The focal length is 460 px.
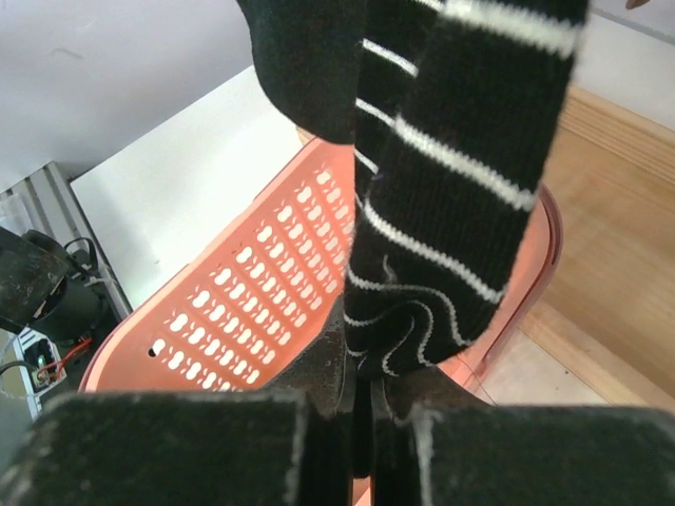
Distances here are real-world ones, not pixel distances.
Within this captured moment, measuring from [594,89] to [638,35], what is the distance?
0.387ft

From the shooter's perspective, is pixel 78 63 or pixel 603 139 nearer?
pixel 603 139

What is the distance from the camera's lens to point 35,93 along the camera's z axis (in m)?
0.650

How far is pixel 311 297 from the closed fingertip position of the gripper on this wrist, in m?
0.284

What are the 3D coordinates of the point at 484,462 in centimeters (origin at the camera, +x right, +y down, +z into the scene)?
(1.0, 1.4, 3.0)

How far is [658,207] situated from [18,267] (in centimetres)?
59.7

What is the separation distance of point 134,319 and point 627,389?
13.74 inches

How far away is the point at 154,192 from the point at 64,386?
0.260 metres

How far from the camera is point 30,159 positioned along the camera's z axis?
0.701 meters

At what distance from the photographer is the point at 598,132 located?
1.526 feet

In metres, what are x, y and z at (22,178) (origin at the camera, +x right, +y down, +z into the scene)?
(-0.474, -0.112, 0.714)

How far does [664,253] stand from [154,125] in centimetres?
73.7

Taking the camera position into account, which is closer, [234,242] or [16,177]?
[234,242]

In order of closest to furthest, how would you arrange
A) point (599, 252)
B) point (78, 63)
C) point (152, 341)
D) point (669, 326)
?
point (152, 341), point (669, 326), point (599, 252), point (78, 63)

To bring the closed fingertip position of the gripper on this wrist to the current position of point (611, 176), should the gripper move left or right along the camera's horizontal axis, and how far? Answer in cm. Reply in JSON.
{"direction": "right", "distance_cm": 27.6}

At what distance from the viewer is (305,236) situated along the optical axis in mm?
384

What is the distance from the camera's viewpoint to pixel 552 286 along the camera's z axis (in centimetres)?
41.1

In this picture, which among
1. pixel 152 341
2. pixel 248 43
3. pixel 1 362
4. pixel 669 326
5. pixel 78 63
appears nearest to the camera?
pixel 152 341

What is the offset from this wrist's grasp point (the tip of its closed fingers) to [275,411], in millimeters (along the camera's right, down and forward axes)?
(-13, -6, -116)

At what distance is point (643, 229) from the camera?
41.4 cm

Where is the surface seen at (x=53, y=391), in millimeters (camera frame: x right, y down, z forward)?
(-297, 145, 493)

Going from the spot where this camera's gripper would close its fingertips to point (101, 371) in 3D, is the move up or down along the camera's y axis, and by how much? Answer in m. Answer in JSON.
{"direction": "down", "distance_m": 0.056}

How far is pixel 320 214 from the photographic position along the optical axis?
0.385 metres

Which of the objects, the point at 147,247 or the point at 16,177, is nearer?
the point at 147,247

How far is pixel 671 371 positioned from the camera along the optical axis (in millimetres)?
348

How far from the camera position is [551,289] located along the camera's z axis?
41.0 cm

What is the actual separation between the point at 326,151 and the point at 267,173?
0.241 metres
